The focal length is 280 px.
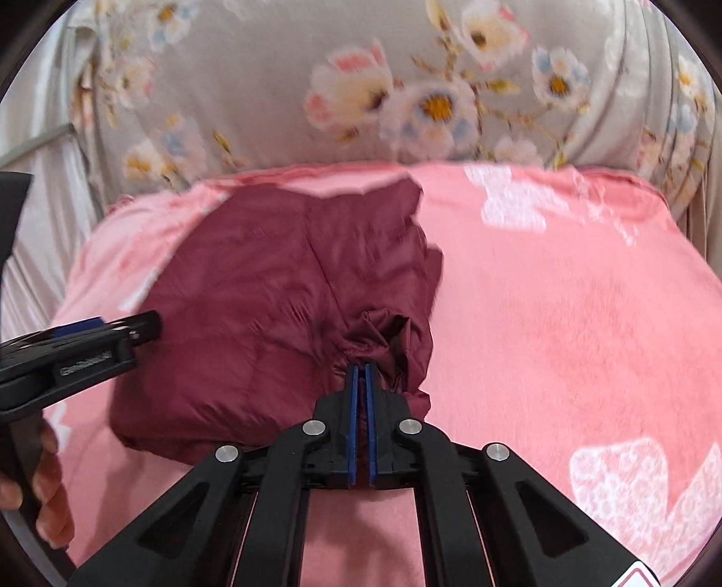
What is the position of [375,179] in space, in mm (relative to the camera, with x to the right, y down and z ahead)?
(24, -241, 507)

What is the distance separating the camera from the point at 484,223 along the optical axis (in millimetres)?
362

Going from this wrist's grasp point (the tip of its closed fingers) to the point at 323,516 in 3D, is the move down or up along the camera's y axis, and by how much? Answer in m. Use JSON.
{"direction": "down", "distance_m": 0.090}

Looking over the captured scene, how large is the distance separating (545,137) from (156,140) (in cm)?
93.2

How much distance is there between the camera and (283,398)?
0.122 m

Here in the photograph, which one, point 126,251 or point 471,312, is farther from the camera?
point 126,251

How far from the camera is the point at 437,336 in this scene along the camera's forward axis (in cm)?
22.8

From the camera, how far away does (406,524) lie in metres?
0.121

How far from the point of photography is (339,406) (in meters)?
0.088

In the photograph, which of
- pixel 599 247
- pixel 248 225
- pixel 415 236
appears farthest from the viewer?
pixel 599 247

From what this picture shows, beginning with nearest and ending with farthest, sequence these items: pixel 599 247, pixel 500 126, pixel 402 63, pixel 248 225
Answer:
pixel 248 225
pixel 599 247
pixel 402 63
pixel 500 126

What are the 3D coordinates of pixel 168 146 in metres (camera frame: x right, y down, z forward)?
(-0.487, -0.389, 0.489)

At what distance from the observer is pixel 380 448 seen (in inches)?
2.76

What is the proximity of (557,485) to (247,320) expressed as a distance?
0.222 metres

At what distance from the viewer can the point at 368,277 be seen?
0.163m

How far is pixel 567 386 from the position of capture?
0.167 meters

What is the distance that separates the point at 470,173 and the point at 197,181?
2.178 ft

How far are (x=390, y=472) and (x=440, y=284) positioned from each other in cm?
23.2

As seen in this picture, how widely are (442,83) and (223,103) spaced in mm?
450

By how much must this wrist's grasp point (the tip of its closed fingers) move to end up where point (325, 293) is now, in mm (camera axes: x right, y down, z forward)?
(-23, -42, 33)

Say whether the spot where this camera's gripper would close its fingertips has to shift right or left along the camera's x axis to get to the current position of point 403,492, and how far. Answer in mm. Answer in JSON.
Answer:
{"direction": "right", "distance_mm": 23}

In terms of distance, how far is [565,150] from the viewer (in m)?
0.448

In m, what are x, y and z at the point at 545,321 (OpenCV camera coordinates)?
(0.167, 0.017, 0.218)

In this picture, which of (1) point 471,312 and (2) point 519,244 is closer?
(1) point 471,312

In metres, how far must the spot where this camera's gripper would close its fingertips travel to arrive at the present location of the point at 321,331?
0.038

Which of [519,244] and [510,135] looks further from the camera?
[510,135]

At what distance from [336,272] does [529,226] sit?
0.324 metres
